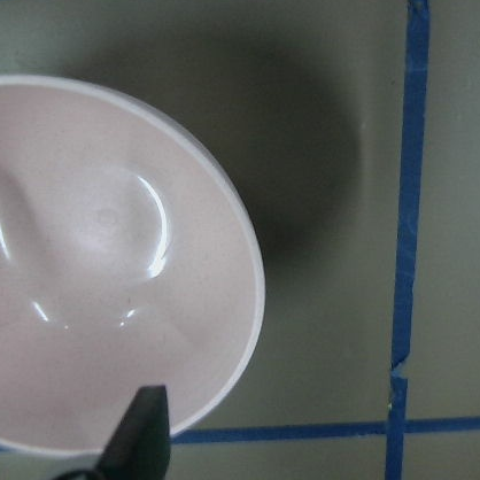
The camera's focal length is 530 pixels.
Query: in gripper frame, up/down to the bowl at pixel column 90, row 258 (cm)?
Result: 2.4 cm up
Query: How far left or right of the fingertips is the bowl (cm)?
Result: 10.7 cm left
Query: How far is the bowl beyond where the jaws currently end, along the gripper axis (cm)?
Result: 9.8 cm
